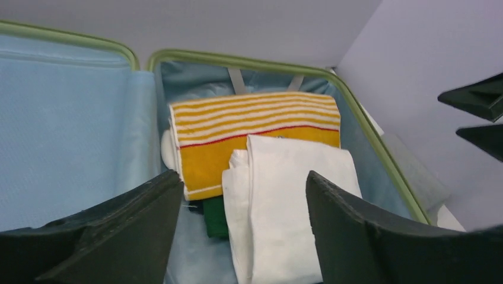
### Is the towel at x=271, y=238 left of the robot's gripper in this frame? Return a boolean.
False

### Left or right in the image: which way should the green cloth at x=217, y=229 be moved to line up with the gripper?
right

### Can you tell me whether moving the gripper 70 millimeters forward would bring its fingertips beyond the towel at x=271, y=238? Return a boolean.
True

